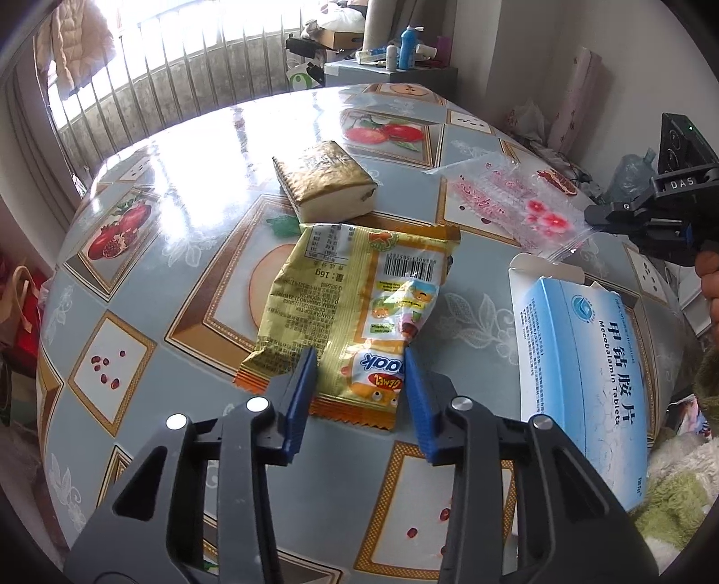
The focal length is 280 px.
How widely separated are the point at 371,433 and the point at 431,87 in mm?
1303

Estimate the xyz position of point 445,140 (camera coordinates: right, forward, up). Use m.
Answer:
(0.092, 0.268, 0.162)

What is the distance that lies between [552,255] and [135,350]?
0.28m

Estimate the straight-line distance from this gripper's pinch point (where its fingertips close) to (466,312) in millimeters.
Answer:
63

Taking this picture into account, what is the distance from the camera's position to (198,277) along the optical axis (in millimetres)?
156

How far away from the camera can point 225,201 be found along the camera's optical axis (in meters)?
0.20

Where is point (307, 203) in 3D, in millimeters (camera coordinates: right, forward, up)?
(-33, 159, 49)

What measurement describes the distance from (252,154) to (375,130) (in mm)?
136

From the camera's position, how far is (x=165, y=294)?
147 mm

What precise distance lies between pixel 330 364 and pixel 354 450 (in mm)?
40

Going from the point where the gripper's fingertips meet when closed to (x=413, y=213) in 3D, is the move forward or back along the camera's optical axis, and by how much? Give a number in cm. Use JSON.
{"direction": "forward", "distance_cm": 6.1}

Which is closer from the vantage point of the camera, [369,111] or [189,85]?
[369,111]

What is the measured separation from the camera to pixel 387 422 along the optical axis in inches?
4.27

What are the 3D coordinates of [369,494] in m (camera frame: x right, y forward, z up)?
(0.003, 0.093, -0.089)

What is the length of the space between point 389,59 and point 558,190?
0.89m

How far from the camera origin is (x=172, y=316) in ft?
0.46

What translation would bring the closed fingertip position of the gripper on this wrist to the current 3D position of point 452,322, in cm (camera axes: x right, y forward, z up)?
(4.9, 1.2, 1.5)

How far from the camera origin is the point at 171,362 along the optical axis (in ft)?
0.40

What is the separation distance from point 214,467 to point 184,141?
39.2cm

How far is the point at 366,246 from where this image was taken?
135mm

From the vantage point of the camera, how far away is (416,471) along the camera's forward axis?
9.9cm

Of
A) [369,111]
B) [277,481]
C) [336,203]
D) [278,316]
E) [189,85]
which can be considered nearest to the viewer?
[277,481]

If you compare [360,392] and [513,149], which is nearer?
[360,392]

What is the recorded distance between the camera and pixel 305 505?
0.09m

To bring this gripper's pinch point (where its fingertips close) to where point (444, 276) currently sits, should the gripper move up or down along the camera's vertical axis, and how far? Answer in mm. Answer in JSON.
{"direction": "up", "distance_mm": 39}

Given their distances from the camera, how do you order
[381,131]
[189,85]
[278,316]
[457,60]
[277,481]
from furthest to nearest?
1. [189,85]
2. [457,60]
3. [381,131]
4. [278,316]
5. [277,481]

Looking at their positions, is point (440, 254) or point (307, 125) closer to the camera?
point (440, 254)
